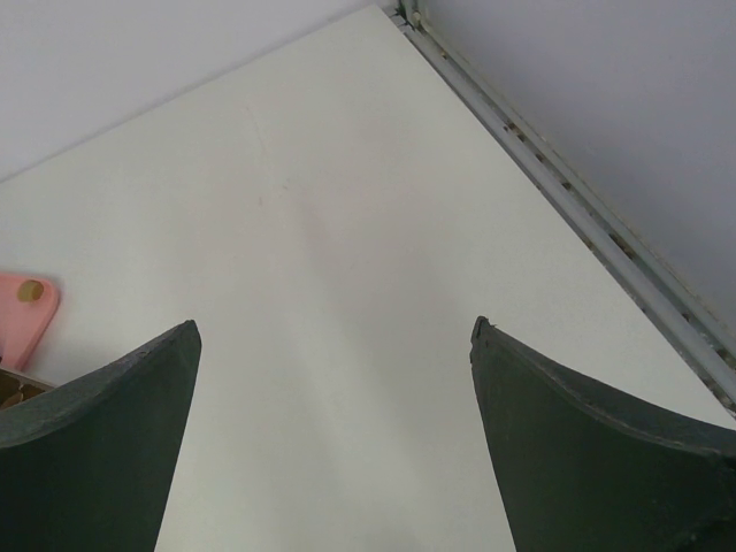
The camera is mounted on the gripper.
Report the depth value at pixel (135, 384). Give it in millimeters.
98 mm
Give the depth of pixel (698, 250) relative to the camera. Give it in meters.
0.411 m
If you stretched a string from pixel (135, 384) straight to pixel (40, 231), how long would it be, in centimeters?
61.1 cm
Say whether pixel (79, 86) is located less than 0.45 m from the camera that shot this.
no
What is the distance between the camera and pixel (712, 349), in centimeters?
41.2 cm
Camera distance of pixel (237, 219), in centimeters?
52.6 cm
